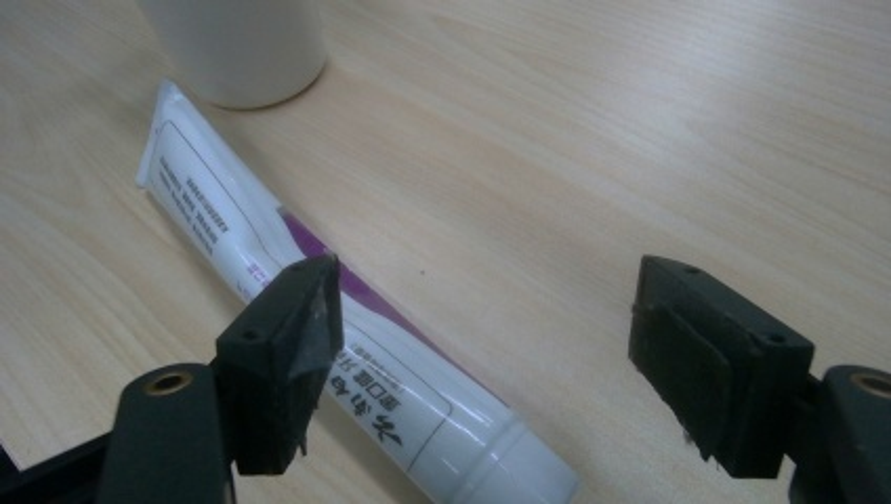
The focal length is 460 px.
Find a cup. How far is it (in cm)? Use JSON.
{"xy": [242, 47], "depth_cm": 18.4}
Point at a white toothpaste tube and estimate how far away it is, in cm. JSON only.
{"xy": [469, 452], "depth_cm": 10.4}
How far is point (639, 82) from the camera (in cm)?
22.2
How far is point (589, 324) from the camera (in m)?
0.154
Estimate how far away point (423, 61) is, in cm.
23.5
